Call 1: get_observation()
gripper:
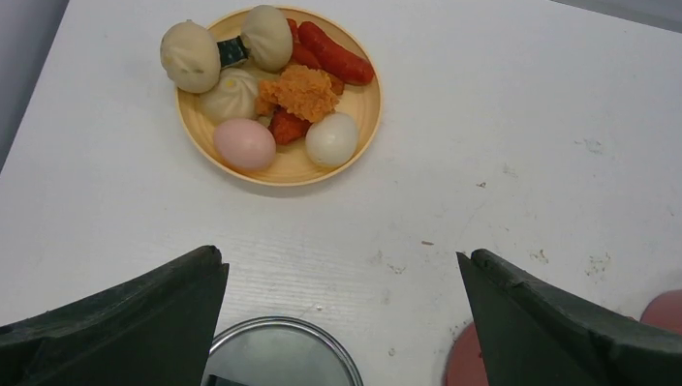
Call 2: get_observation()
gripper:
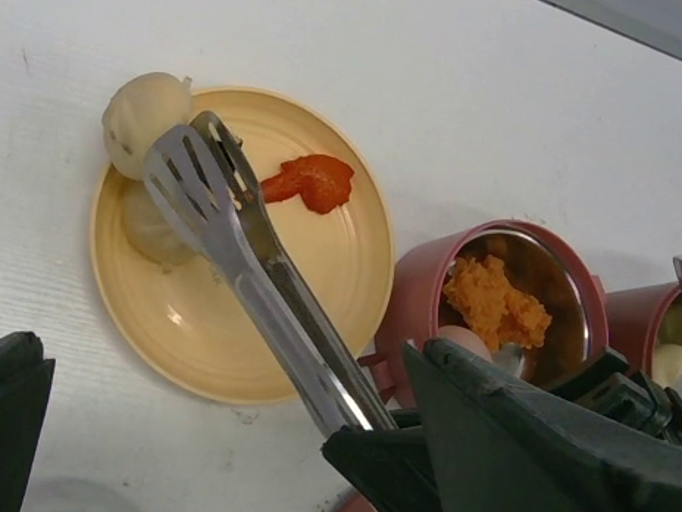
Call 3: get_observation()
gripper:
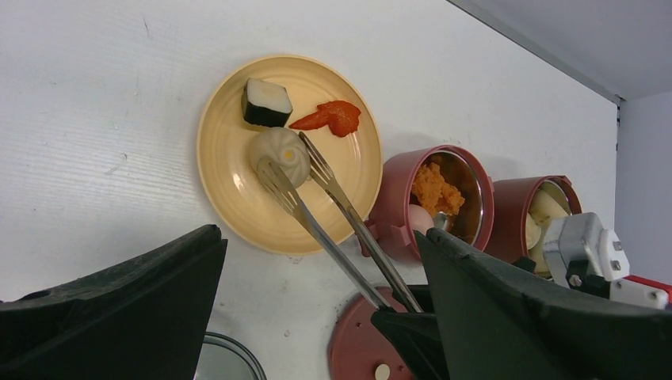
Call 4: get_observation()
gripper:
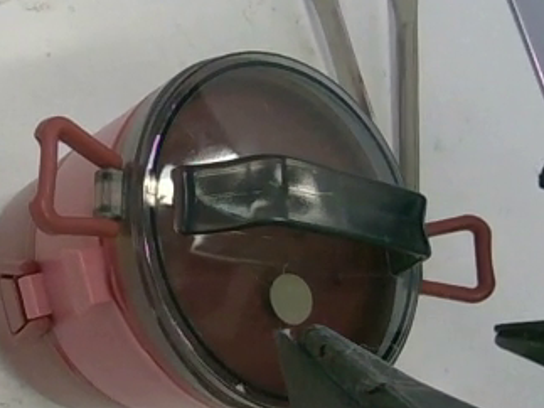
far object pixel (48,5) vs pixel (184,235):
pixel (48,5)
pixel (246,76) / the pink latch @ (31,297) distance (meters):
0.124
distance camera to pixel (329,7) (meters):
0.596
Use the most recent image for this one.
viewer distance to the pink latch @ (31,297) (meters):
0.289
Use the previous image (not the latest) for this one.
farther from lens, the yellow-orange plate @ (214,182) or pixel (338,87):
pixel (338,87)
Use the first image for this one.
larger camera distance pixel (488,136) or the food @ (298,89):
pixel (488,136)
